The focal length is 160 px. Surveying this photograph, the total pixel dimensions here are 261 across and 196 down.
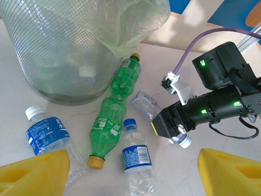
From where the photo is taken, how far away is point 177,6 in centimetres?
54.1

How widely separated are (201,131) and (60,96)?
15.97 inches

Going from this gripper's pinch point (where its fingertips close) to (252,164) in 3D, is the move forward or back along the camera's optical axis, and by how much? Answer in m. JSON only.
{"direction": "back", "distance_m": 0.023}

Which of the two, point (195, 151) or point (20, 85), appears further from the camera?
point (195, 151)

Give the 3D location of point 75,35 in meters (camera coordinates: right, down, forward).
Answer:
(-0.071, -0.080, 0.204)

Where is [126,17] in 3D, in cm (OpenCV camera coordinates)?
(-0.5, -9.8, 19.6)

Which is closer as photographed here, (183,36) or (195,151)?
(195,151)

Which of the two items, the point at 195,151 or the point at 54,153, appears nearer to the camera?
the point at 54,153

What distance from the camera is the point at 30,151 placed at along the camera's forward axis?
30.2cm

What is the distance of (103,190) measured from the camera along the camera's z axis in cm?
31.0

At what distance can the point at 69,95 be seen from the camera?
1.131 ft

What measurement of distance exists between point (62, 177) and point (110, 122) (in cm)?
23.9

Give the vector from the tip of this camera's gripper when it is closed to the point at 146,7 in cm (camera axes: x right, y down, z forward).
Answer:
(1.8, -14.6, 10.2)

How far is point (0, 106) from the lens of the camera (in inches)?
12.77

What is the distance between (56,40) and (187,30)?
1.873ft

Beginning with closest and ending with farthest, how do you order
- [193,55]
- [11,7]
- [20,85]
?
[11,7]
[20,85]
[193,55]

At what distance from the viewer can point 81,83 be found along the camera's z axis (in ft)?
1.03

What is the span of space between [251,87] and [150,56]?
1.285 feet

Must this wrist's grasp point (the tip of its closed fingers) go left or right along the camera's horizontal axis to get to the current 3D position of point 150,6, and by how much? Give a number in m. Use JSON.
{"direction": "right", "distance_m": 0.023}

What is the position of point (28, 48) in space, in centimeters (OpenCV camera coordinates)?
(-15.6, -7.5, 24.2)

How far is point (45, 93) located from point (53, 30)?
0.617 ft

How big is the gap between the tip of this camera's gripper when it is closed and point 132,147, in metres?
0.24

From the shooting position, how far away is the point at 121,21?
0.648ft

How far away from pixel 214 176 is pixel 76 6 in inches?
7.43

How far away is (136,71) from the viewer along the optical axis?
0.44 meters

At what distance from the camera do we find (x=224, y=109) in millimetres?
278

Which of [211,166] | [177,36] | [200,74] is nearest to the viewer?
[211,166]
